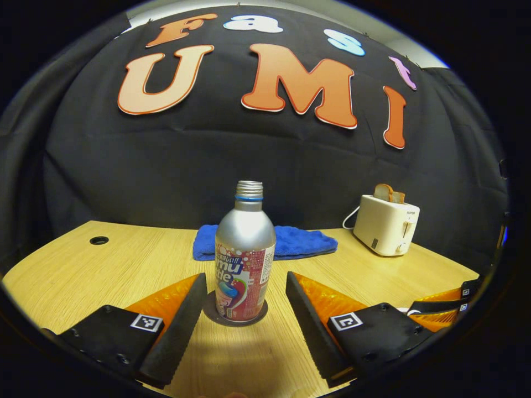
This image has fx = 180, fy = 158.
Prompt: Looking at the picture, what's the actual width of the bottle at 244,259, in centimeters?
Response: Around 5.2 cm

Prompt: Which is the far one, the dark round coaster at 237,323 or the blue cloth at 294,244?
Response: The blue cloth

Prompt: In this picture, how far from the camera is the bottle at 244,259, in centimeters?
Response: Around 13.9 cm

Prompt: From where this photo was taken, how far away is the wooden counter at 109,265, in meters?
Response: Around 0.235 m

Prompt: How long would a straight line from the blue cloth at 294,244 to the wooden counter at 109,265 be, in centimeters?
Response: Around 37.7 cm

